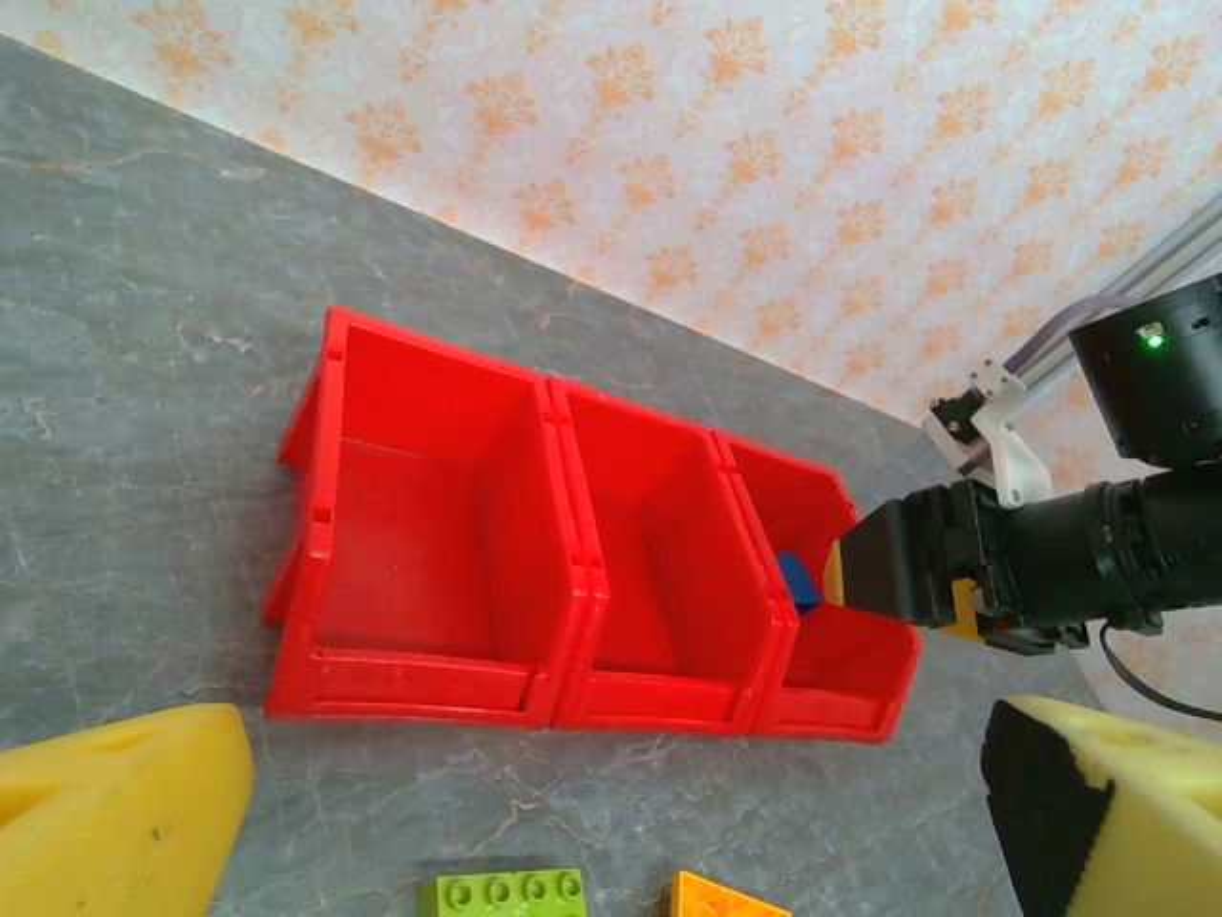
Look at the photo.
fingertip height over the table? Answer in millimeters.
234
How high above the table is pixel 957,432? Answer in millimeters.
192
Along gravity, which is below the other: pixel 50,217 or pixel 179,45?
pixel 50,217
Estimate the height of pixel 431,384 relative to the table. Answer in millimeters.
58
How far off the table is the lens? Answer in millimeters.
310
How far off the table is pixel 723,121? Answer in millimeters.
172
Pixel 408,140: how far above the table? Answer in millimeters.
39
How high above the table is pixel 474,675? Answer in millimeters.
45
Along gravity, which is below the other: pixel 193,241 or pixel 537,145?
pixel 193,241
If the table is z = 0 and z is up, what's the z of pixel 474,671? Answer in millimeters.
47
